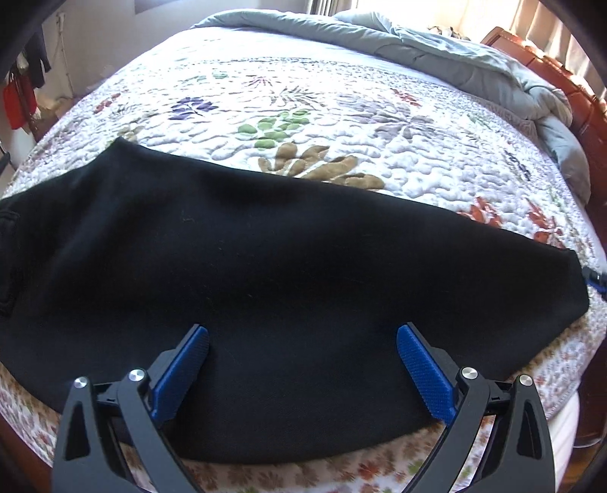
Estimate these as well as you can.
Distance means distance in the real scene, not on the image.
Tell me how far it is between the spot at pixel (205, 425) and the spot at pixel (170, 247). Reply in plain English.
About 9.6cm.

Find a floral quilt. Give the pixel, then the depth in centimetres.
(341, 125), 23.6cm

